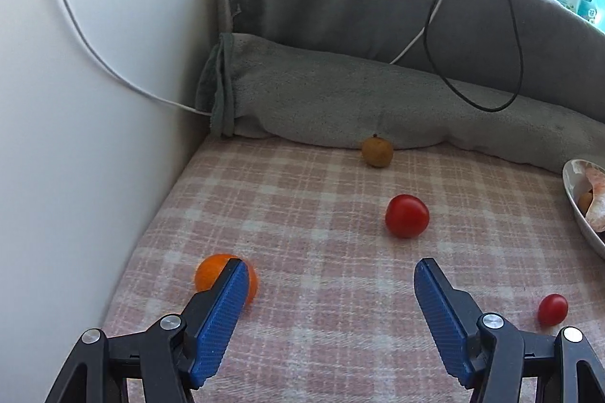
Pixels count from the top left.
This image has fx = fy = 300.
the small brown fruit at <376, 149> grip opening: 30 millimetres
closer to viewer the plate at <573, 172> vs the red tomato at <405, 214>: The red tomato
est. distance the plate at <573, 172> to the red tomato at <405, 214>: 246 millimetres
